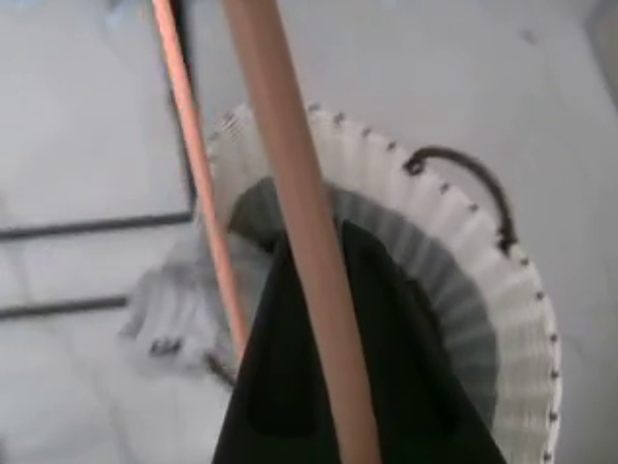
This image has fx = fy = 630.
Checking the spot at pixel x=137, y=433 against the spot at pixel x=127, y=28, the one with less depth is the spot at pixel x=137, y=433.
The depth at the spot at pixel x=564, y=141 is 129 cm.
In this photo, of the spot at pixel x=186, y=297 and the spot at pixel x=589, y=203, the more distant one is the spot at pixel x=589, y=203.
Between the spot at pixel x=6, y=240 and the spot at pixel x=595, y=174, the one that comes first in depth is the spot at pixel x=6, y=240.
